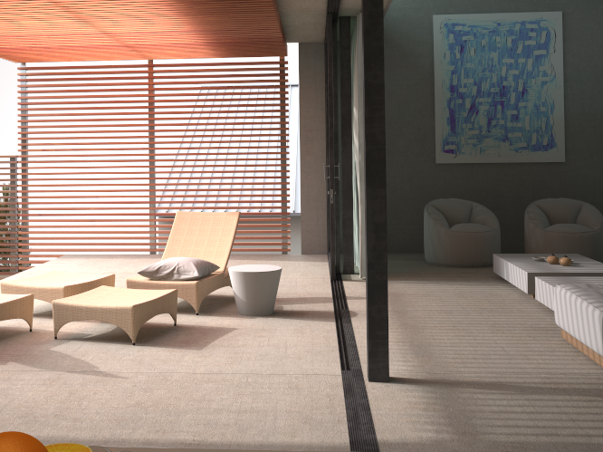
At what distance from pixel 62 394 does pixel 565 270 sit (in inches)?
197

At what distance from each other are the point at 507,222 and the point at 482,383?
6625 mm

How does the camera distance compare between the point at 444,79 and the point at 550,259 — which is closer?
the point at 550,259

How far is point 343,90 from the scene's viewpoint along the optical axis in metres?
9.11

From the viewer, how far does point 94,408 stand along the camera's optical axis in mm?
4430

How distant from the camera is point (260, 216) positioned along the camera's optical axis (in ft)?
47.4

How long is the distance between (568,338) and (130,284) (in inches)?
142

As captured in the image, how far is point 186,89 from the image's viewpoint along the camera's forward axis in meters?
11.2

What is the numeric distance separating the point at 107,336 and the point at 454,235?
496 cm

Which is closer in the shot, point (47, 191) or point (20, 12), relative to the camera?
point (20, 12)

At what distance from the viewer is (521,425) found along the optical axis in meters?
4.19

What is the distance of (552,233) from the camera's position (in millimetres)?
9751

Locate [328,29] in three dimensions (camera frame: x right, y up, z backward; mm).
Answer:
(295, 2134, -8586)

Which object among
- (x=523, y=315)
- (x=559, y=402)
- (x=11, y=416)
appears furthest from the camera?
(x=523, y=315)

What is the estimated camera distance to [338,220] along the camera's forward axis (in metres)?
9.26

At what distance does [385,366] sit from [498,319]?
85.5 inches

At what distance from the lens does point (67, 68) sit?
36.8 ft

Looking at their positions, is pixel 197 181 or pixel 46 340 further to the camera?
pixel 197 181

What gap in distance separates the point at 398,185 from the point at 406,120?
910 millimetres

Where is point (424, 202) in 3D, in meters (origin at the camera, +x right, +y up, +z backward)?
(1.69, 0.34, -11.24)

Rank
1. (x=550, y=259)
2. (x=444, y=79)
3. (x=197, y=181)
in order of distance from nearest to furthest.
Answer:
1. (x=550, y=259)
2. (x=444, y=79)
3. (x=197, y=181)

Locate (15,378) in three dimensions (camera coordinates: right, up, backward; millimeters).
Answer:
(-1790, -952, -5016)

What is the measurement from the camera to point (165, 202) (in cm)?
1135
